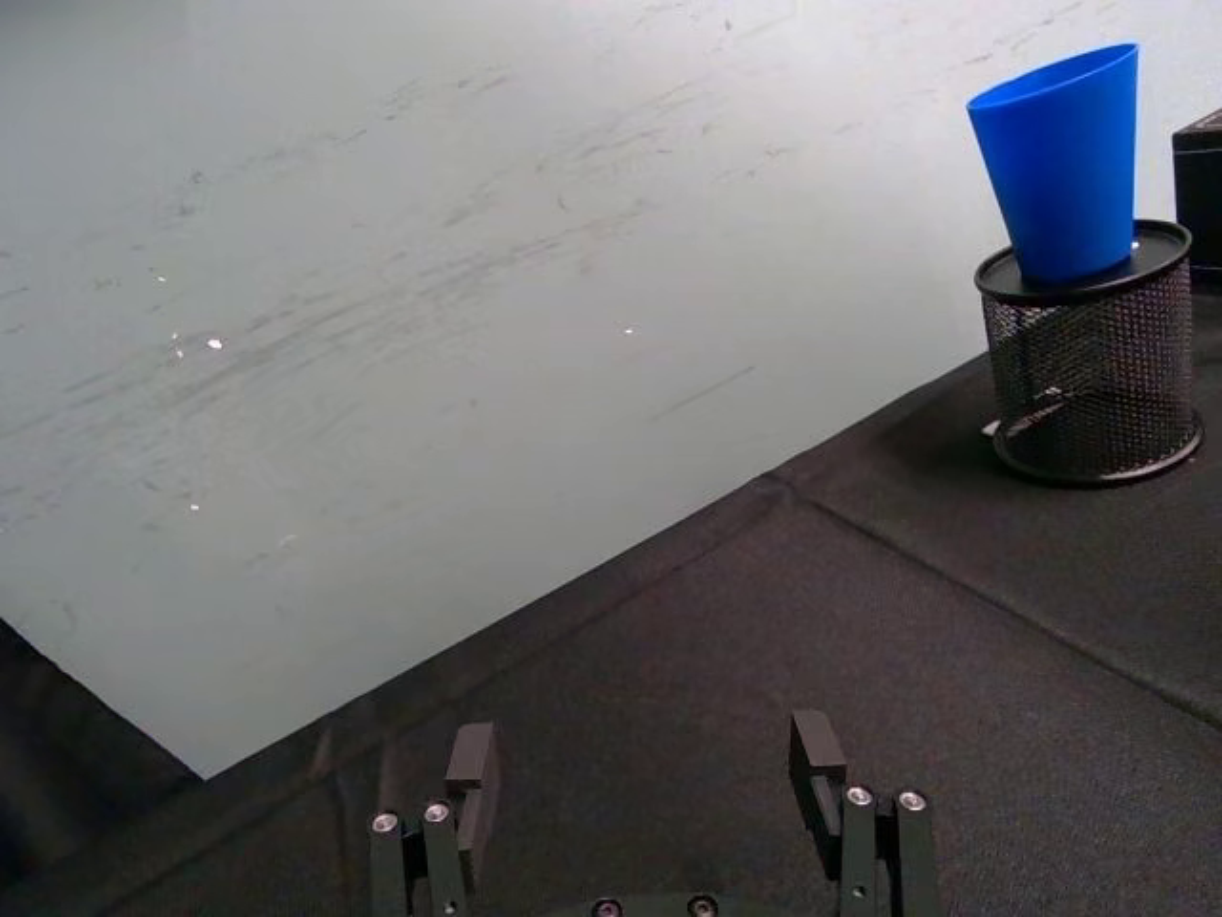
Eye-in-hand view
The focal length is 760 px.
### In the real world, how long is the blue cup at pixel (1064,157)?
96 mm

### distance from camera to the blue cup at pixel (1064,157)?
299 mm

